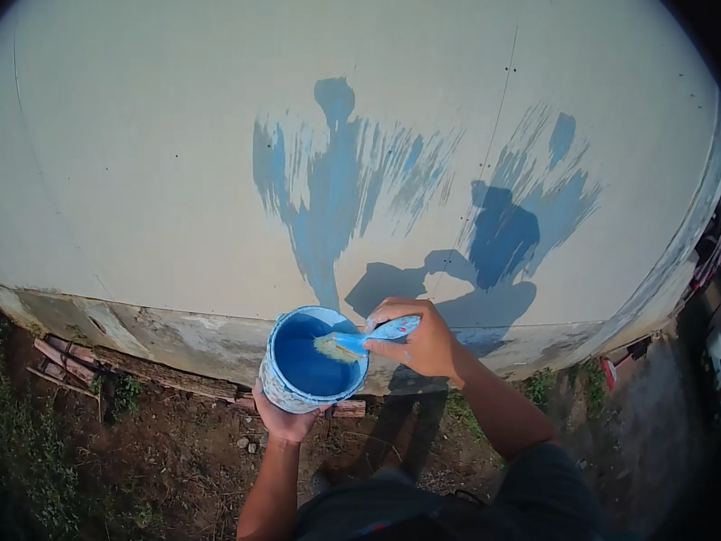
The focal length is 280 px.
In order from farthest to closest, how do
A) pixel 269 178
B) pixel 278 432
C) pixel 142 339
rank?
1. pixel 142 339
2. pixel 269 178
3. pixel 278 432

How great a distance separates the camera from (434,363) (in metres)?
0.321

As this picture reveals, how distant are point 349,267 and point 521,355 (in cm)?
107.2

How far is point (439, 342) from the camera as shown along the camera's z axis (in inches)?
12.64

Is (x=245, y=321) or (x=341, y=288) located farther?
(x=245, y=321)

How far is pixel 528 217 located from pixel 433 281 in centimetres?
32.3

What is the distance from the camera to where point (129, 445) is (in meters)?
0.969

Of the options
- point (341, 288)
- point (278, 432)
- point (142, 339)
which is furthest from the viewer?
point (142, 339)

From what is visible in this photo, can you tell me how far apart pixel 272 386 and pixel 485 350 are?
96.3 centimetres

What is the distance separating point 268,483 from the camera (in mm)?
345

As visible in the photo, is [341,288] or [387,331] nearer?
[387,331]

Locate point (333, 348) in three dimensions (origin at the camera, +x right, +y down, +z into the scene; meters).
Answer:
(-0.041, 0.120, 0.412)

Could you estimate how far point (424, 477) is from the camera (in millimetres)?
1140

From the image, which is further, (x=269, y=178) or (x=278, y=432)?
(x=269, y=178)

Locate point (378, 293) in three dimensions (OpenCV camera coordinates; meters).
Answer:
(0.052, 0.066, 0.790)

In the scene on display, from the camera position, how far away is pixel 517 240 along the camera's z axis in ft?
2.166

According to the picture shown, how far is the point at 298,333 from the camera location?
471mm

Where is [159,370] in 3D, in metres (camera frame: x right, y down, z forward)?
(-1.143, 0.571, 1.204)

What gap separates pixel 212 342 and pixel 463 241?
986 millimetres

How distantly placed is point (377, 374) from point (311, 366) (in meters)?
0.823

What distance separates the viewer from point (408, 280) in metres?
0.761

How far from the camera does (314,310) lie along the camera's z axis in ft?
1.421

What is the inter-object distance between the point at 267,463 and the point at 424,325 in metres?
0.366
